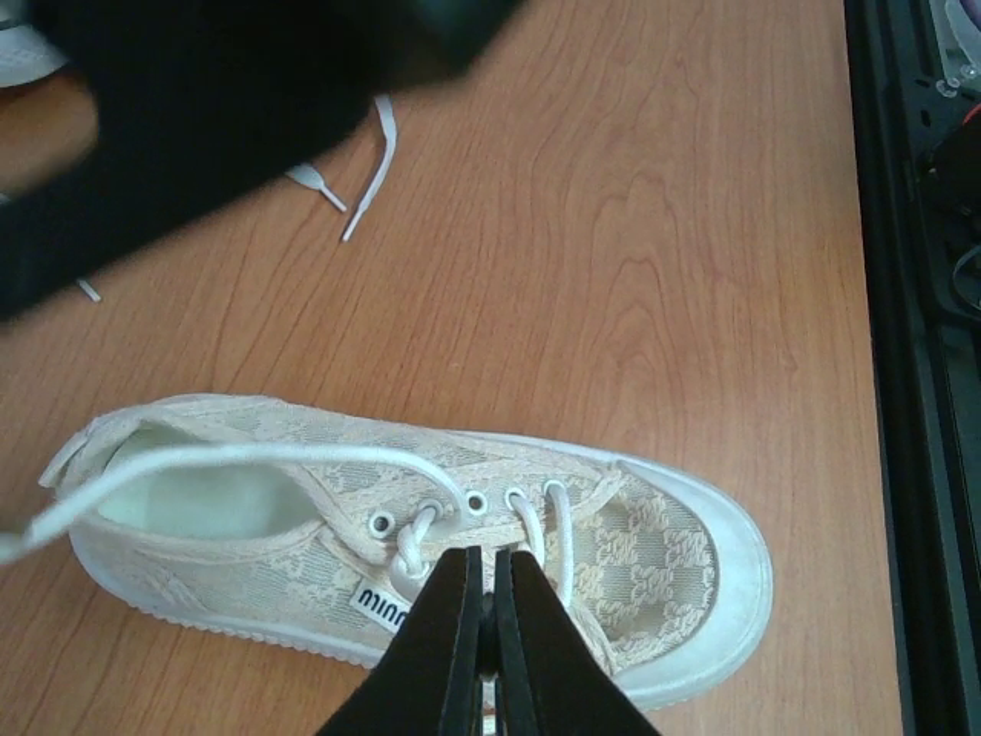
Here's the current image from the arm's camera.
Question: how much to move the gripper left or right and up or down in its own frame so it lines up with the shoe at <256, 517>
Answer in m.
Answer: 0.074 to the left, 0.052 down

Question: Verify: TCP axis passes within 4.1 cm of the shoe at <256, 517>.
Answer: nope

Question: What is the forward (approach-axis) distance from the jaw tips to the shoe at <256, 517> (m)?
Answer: 0.082

